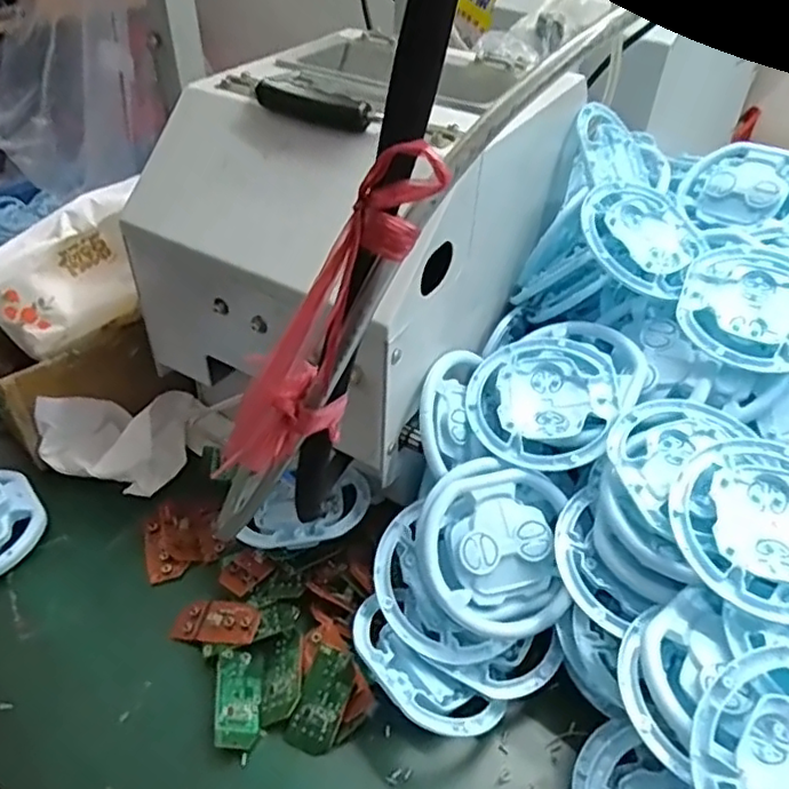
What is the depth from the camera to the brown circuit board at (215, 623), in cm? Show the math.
Edge pixels: (175, 619), (259, 625)
Actual size across the view ≈ 5.6 cm
Apparent size = √((259 - 175)² + (625 - 619)²) = 84 px
Focal length ≈ 660 px
Distance from the camera = focal length · actual size / apparent size = 660 · 5.6 / 84 = 44.0 cm
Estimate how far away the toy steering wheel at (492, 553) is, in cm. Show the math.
Edge pixels: (506, 468), (506, 639)
Actual size across the view ≈ 10.8 cm
Apparent size = 639 - 468 = 171 px
Distance from the camera = focal length · actual size / apparent size = 660 · 10.8 / 171 = 41.7 cm
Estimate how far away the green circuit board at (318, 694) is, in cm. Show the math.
Edge pixels: (339, 651), (304, 752)
Actual size across the view ≈ 6.5 cm
Apparent size = √((339 - 304)² + (752 - 651)²) = 107 px
Distance from the camera = focal length · actual size / apparent size = 660 · 6.5 / 107 = 40.1 cm
